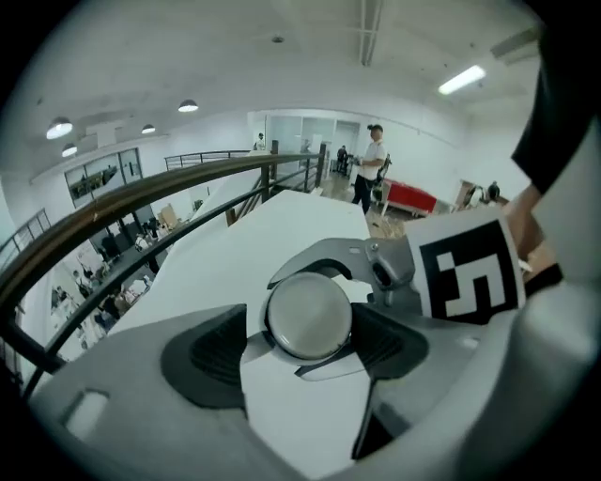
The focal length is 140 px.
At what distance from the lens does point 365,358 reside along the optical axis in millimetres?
63

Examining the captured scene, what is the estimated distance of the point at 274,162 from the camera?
1018 mm

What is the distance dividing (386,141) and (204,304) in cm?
451.8

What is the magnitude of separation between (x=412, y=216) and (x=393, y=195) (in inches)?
46.78

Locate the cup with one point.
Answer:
[308, 315]

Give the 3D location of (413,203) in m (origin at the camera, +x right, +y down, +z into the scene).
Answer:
(2.654, -0.824, 2.771)

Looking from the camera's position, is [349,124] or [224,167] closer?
[224,167]

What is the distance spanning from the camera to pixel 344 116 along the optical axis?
3.659 metres

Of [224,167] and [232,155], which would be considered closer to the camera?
[224,167]

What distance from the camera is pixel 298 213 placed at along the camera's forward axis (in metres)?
0.739

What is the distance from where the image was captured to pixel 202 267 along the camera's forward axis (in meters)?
0.372

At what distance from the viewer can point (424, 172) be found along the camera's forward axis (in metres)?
2.980

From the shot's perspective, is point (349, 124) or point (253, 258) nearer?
point (253, 258)

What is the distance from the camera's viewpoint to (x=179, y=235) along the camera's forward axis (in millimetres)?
463

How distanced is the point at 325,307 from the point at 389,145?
4.461 meters

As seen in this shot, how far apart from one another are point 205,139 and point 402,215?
21.157ft

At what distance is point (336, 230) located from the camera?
2.108 feet

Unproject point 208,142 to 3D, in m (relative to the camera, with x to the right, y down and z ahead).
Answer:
(-3.048, -3.207, 3.712)
